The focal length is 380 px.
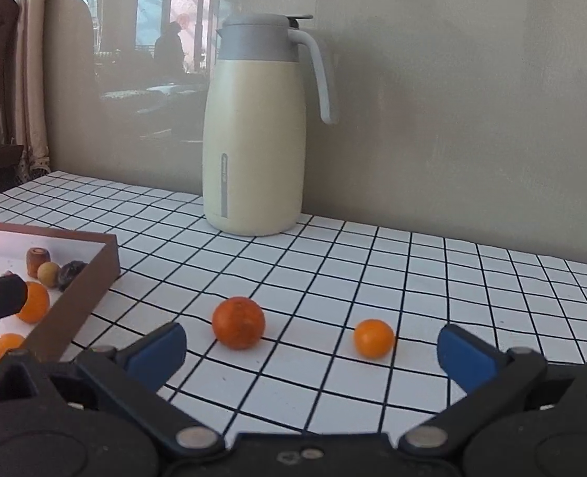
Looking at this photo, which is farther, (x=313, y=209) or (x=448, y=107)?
(x=313, y=209)

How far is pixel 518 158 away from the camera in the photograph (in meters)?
0.453

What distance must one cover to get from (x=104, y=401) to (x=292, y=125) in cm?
40.8

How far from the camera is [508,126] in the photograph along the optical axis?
444mm

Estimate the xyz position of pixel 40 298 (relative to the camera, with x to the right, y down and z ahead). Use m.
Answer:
(-0.222, 0.053, 0.287)

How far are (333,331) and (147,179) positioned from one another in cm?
48.7

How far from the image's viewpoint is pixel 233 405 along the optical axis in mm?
244

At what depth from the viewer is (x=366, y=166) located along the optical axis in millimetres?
531

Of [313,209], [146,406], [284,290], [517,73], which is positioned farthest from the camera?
[313,209]

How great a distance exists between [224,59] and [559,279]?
0.490 meters

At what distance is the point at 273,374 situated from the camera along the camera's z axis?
275mm

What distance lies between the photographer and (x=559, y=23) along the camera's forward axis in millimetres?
364

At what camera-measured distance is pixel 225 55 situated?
0.413m

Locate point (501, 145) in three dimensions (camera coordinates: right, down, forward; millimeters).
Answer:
(275, -124, 456)

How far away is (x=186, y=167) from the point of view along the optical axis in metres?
0.628

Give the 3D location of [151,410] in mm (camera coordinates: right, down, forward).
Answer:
(-27, 32, 64)

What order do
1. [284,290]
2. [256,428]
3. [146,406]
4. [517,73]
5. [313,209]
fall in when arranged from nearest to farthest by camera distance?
[146,406]
[256,428]
[284,290]
[517,73]
[313,209]

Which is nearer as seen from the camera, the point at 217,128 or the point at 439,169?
the point at 217,128

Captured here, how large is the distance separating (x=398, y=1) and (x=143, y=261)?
45.2 centimetres

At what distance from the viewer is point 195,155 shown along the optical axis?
61.6cm

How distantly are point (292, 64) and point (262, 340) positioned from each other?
302 mm

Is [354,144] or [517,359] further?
[354,144]

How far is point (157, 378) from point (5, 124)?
0.859m
